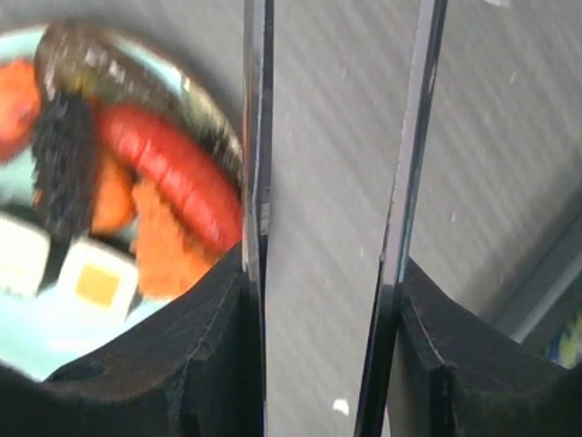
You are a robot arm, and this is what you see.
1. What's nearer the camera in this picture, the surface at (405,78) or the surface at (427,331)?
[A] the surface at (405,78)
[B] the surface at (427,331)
[B]
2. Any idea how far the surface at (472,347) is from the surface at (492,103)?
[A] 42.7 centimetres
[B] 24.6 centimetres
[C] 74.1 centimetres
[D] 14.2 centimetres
[B]
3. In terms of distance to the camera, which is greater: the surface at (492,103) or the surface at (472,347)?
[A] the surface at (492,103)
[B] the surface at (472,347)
[A]
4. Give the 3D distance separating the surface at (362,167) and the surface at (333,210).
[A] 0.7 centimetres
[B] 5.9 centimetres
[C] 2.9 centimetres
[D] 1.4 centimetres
[C]
